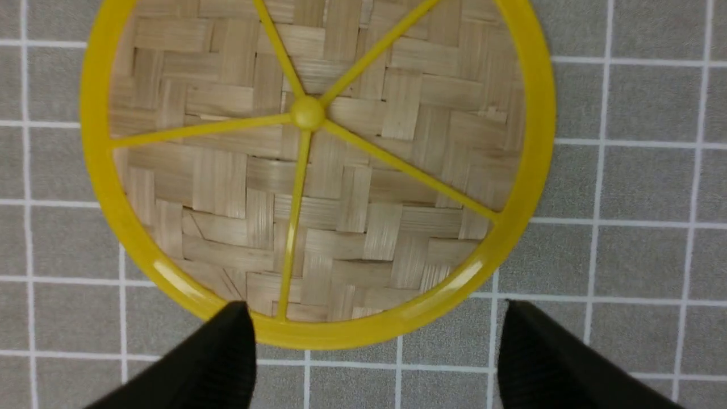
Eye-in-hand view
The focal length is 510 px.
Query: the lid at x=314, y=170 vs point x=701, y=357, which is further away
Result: Point x=701, y=357
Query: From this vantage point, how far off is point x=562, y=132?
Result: 24.6 centimeters
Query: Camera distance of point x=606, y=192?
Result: 24.6 centimeters
